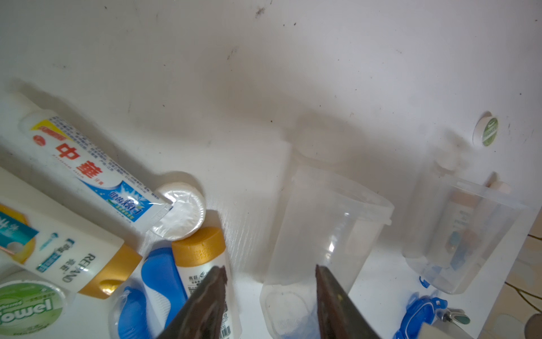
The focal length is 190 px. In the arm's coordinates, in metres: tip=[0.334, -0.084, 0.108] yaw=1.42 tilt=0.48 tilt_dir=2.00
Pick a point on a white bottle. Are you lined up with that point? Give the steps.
White bottle: pixel (51, 241)
Spot straight below the gripper: (230, 205)
Error right in the image ~ -0.118 m
Error up in the image ~ 0.002 m
Image right, in the arm's axes = (cos(yaw), sin(yaw)) = (cos(1.42), sin(1.42)) = (0.150, 0.989)
Image up, in the arm's axes = (-sin(yaw), cos(yaw)) = (-0.989, 0.150)
Move = error right * image right + error up * image up = -0.118 * (0.150, 0.989) + 0.002 * (-0.989, 0.150) = (-0.020, -0.116) m
Goal = tip + move = (0.334, -0.084) + (-0.020, -0.116) = (0.314, -0.200) m
Distance to move = sqrt((-0.020)**2 + (-0.116)**2) = 0.118 m
Lined up (within 0.02 m)? 0.118 >= 0.02, so no
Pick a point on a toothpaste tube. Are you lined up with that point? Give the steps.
Toothpaste tube: pixel (125, 194)
Spot straight below the gripper: (230, 205)
Error right in the image ~ -0.077 m
Error up in the image ~ 0.025 m
Image right, in the arm's axes = (cos(yaw), sin(yaw)) = (cos(1.42), sin(1.42)) = (0.150, 0.989)
Image up, in the arm's axes = (-sin(yaw), cos(yaw)) = (-0.989, 0.150)
Move = error right * image right + error up * image up = -0.077 * (0.150, 0.989) + 0.025 * (-0.989, 0.150) = (-0.036, -0.072) m
Goal = tip + move = (0.334, -0.084) + (-0.036, -0.072) = (0.298, -0.156) m
Distance to move = sqrt((-0.036)**2 + (-0.072)**2) = 0.080 m
Lined up (within 0.02 m)? 0.080 >= 0.02, so no
